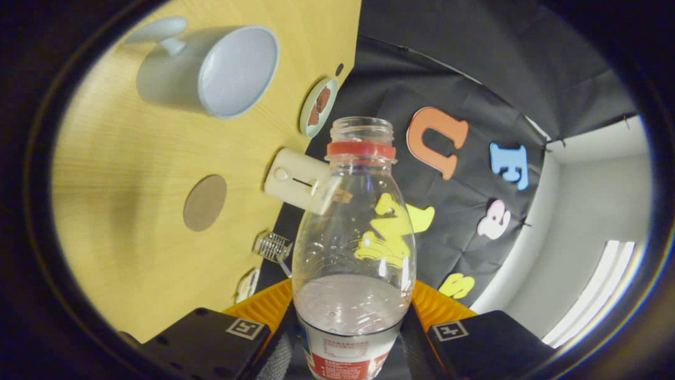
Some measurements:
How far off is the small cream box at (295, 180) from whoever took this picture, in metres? Roughly 0.458 metres.
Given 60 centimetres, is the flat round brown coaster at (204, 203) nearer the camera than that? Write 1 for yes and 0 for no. 1
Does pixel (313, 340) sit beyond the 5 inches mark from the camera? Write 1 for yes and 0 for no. 0
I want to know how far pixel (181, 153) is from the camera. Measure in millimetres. The camera is 186 millimetres from pixel (181, 153).
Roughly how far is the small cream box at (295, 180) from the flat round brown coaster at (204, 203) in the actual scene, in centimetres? Roughly 22.1 centimetres.
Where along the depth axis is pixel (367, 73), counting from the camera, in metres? Somewhere near 0.775 metres.
